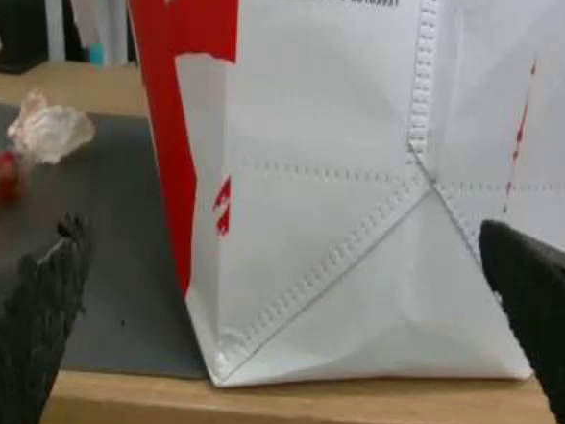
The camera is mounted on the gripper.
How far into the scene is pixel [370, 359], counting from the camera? 26.5 centimeters
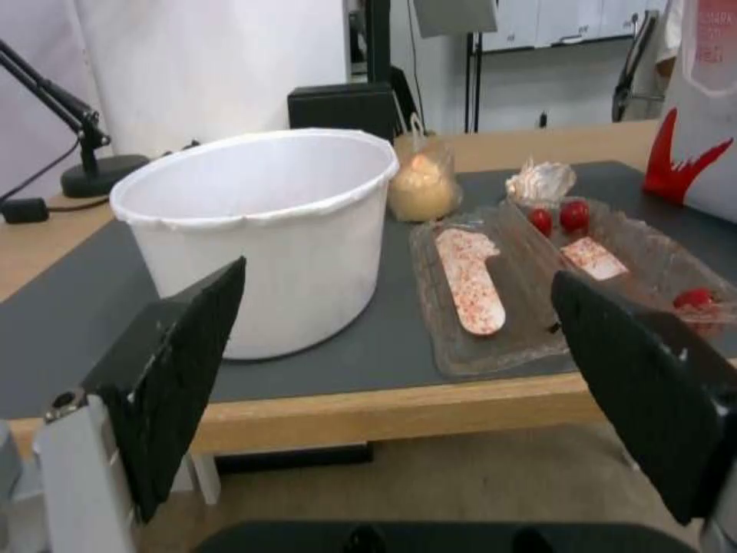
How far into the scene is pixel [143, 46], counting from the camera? 77.8 centimeters
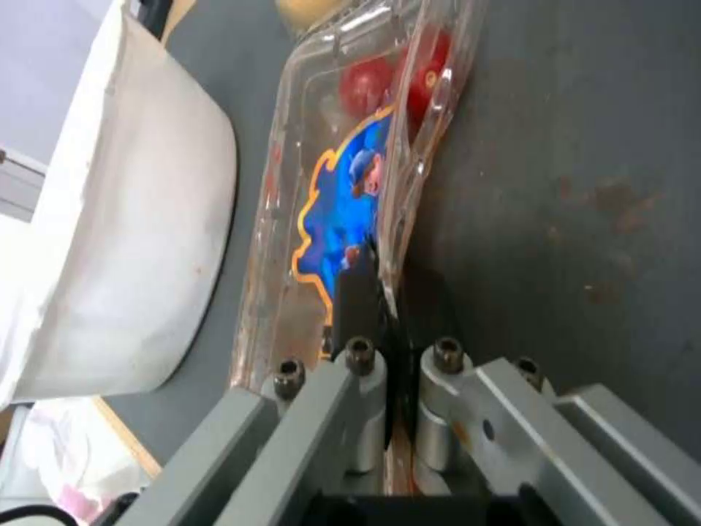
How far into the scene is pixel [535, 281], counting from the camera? 11.1 centimeters
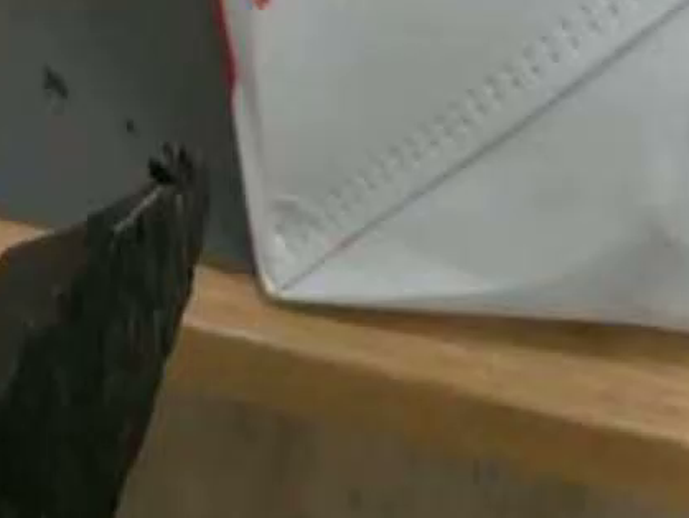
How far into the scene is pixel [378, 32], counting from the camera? 18.8 centimeters
